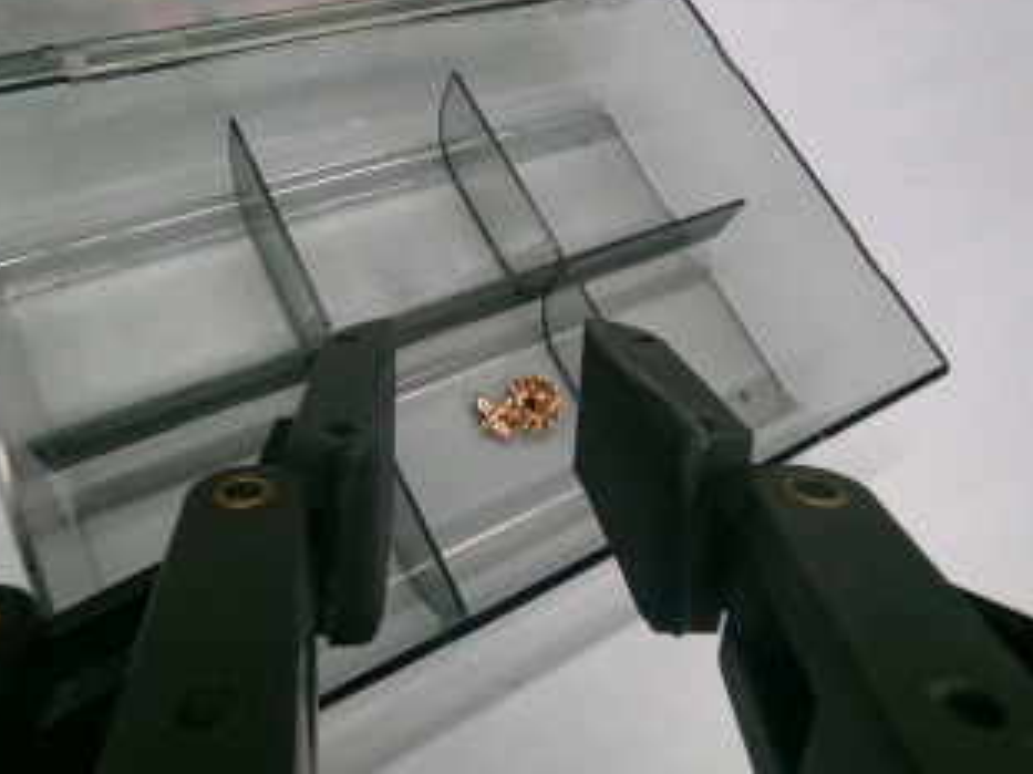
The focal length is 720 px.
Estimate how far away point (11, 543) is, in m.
0.143
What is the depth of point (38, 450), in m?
0.132
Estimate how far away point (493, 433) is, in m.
0.174
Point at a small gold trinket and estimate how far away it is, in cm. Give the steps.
Location: (519, 410)
Edges: (480, 416), (558, 397)
Span in pixels = √((558 - 480)² + (416 - 397)²) = 80 px
Real span ≈ 2.1 cm
Distance = focal length · real span / span in pixels = 720 · 2.1 / 80 = 18.9 cm
